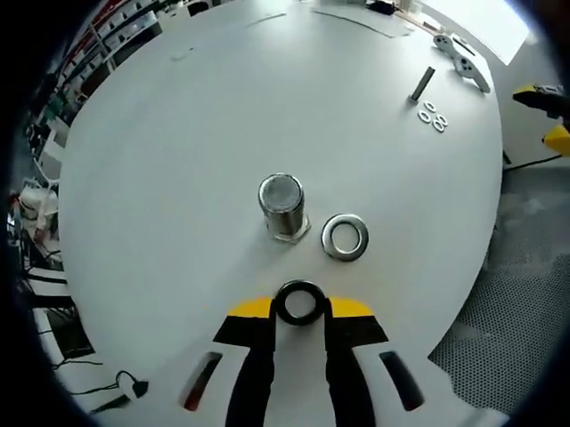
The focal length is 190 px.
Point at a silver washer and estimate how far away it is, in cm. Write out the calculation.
Location: (343, 218)
Edges: (345, 213), (345, 261)
Size in pixels = 261 − 213 = 48 px
Physical size ≈ 3.6 cm
Distance = focal length × physical size ÷ size in pixels = 190 × 3.6 ÷ 48 = 14.2 cm
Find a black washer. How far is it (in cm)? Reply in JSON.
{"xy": [291, 286], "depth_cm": 12.8}
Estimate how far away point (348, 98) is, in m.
0.173
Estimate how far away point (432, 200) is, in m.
0.146
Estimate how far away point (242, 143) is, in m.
0.158
